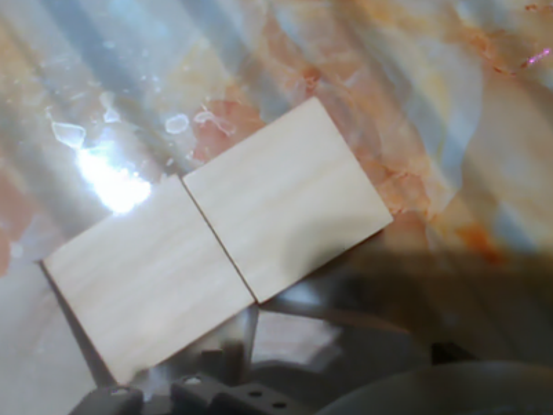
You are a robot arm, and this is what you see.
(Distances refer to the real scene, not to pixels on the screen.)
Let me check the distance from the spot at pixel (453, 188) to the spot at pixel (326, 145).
Best guess: 7.7 centimetres.
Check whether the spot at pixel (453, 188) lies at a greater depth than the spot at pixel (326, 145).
Yes
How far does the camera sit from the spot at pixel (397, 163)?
I'd say 25.0 centimetres.
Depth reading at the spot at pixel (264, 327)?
Roughly 18.5 centimetres.
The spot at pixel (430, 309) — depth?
Roughly 25.0 centimetres.
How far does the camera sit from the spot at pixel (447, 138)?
About 25.2 centimetres.
